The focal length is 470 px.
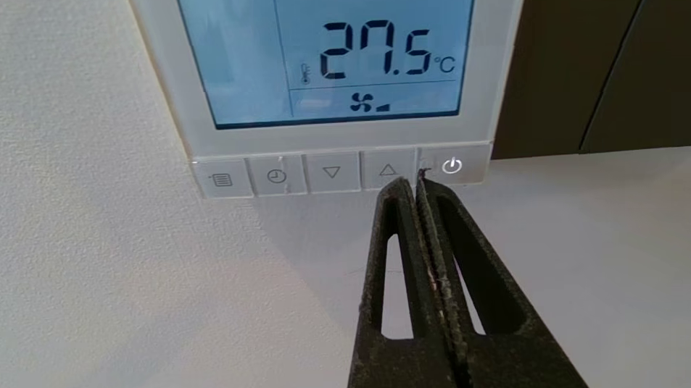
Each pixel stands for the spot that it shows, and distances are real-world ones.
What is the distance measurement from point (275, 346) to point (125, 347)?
0.07m

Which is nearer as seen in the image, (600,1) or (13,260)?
(600,1)

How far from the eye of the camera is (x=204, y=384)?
253mm

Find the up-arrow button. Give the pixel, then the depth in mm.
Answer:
(387, 169), 130 mm

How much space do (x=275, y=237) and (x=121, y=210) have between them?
0.193 ft

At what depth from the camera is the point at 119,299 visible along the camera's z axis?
0.676 feet

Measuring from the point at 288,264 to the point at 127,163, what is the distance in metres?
0.07

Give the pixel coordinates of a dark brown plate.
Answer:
(636, 48)

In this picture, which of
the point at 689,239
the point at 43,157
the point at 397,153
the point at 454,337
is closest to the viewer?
the point at 454,337

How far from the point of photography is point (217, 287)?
0.671 ft

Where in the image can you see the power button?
(452,166)

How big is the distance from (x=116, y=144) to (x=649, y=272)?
231 mm

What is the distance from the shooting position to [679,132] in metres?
0.15

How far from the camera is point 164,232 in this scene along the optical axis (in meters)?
0.18

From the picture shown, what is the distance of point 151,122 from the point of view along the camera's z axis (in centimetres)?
15.4

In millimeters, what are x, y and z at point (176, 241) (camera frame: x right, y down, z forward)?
(-68, 19, 187)

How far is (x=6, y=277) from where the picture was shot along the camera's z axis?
19.4cm

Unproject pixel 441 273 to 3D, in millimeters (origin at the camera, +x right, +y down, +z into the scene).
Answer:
(20, 16, 94)

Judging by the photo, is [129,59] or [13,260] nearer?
[129,59]

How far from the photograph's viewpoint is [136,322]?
217mm
